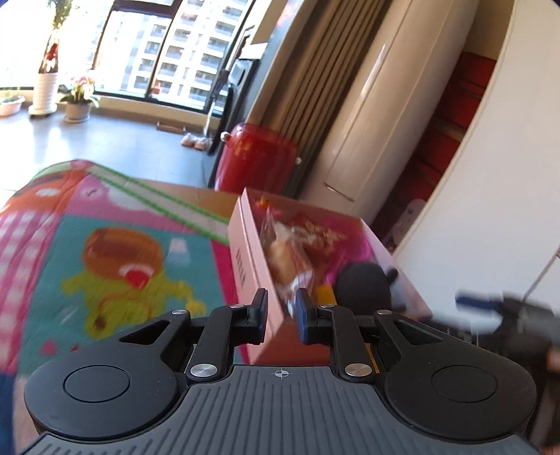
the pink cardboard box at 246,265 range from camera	25 cm.
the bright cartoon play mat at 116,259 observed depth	22 cm.
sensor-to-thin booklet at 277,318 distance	Not visible.
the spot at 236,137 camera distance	83 cm.
